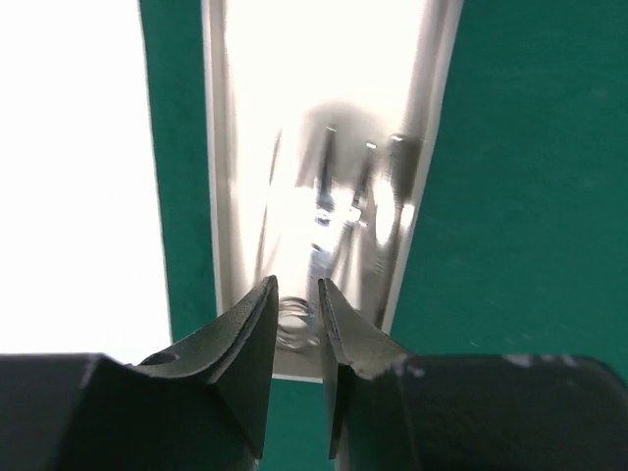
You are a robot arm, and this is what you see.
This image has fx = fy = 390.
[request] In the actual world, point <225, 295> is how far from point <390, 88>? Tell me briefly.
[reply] Estimated: 141 mm.
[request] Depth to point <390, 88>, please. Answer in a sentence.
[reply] Point <390, 88> sits about 169 mm away.
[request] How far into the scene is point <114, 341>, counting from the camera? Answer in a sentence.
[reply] I'd say 252 mm.
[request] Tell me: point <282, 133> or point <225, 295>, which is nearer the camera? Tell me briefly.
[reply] Closer: point <282, 133>
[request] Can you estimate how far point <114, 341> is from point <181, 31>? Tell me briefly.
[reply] Close to 194 mm.
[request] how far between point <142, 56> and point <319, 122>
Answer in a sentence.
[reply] It comes to 83 mm.
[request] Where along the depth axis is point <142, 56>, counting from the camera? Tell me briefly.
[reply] 169 mm, roughly.
